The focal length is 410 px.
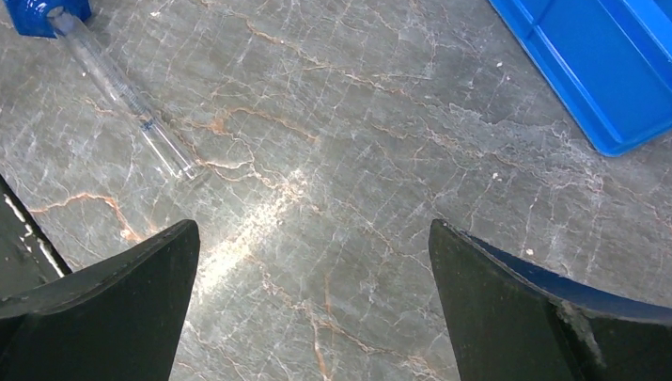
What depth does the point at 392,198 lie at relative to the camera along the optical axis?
0.25m

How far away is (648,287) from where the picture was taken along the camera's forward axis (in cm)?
22.3

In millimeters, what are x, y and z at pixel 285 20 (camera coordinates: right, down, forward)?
(-35, -118, 278)

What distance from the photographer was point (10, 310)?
0.07 meters

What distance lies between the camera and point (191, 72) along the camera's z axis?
0.911 feet

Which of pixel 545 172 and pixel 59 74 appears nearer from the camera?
pixel 545 172

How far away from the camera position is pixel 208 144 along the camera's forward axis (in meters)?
0.27

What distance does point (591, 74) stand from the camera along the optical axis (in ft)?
0.71

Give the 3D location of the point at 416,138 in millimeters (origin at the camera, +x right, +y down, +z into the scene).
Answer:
(49, -32, 252)

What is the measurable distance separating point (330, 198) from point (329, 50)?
10.0 cm

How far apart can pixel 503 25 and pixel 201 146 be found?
21.0 cm

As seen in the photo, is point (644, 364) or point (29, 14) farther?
point (29, 14)

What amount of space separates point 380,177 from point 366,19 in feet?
0.36

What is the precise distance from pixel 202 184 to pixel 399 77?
14.5cm

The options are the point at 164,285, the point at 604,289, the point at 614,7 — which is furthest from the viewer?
the point at 604,289

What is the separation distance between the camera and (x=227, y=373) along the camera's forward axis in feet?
0.78

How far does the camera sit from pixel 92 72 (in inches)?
10.74

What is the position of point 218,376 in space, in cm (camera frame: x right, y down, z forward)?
(-6.9, 10.9, 23.6)

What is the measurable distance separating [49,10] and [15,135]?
0.09 metres

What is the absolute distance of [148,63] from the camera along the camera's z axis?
0.928 feet

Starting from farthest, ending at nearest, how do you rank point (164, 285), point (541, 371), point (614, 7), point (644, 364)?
point (614, 7)
point (164, 285)
point (541, 371)
point (644, 364)

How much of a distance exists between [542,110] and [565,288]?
19.1cm

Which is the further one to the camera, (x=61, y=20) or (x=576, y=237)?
(x=61, y=20)
